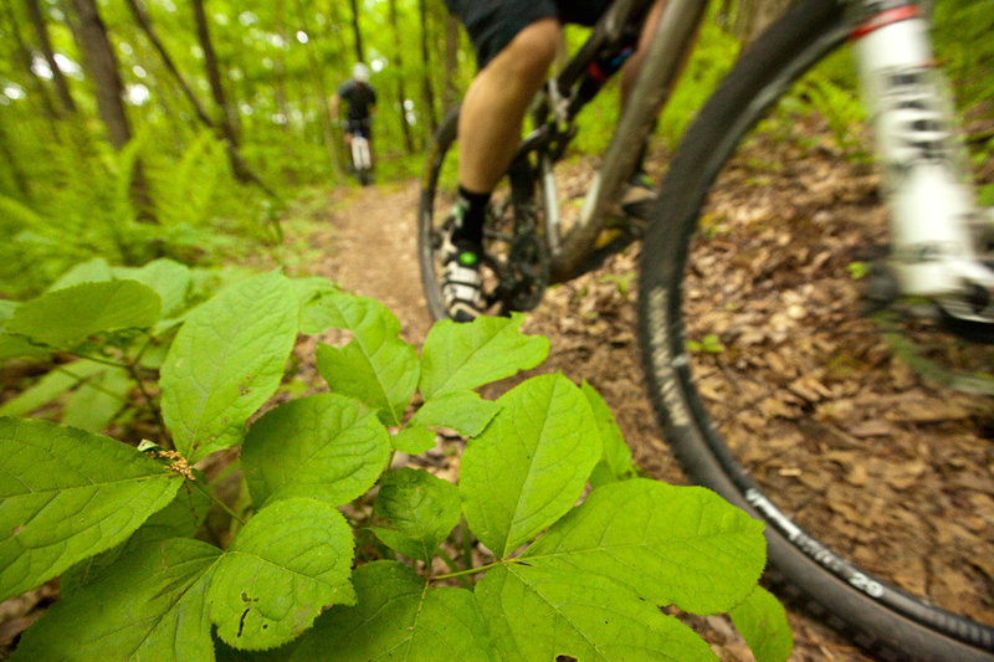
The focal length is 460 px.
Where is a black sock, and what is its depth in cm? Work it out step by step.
Position in the image: (471, 216)
Edge pixels: (467, 242), (475, 193)
Span in pixels = √((475 − 467)² + (242 − 193)²) = 50 px
True span ≈ 8.0 cm
Depth = focal length × true span / span in pixels = 460 × 8.0 / 50 = 73.6 cm
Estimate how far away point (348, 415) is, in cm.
28.7
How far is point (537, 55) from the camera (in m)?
0.56
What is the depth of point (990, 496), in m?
0.47
